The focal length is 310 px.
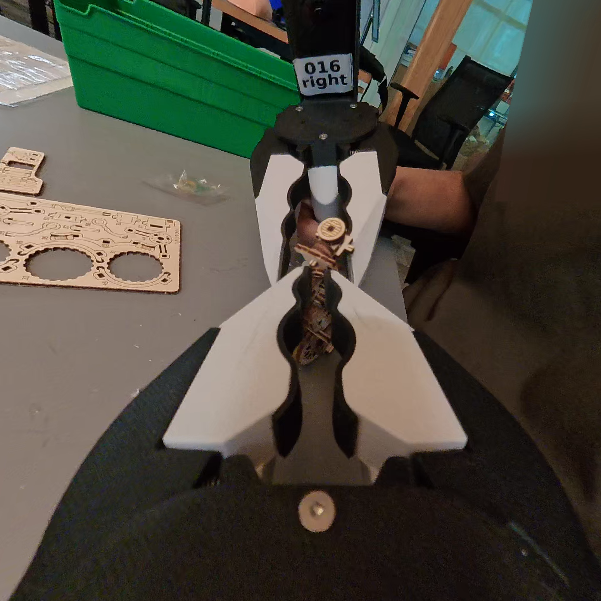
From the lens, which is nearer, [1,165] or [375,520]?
[375,520]

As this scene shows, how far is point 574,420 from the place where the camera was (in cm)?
16.9

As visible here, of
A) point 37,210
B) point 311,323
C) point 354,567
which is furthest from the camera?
point 37,210

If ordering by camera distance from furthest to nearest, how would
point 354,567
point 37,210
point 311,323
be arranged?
point 37,210, point 311,323, point 354,567

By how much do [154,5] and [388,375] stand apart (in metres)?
0.62

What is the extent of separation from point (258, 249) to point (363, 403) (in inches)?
9.52

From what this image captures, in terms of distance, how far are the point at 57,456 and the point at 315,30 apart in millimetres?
256

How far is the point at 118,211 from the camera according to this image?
264 mm

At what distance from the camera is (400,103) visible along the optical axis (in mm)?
2321

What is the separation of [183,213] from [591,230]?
1.041ft

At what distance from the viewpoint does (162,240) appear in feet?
0.84

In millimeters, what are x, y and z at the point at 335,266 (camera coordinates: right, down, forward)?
(18, -16, 151)

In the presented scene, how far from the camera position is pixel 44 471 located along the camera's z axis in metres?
0.14

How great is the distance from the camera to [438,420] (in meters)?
0.07

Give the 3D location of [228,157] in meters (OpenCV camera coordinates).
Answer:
(-0.093, -0.191, 0.422)

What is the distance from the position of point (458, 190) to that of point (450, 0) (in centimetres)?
262.3

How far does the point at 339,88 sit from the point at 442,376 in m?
0.23

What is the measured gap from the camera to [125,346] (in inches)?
7.32

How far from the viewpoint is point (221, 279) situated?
9.88 inches

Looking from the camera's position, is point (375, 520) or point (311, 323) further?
point (311, 323)

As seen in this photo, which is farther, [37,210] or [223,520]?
[37,210]

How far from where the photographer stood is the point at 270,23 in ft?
4.36

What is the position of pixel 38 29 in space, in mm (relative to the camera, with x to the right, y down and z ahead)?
(-1823, -1908, 2332)
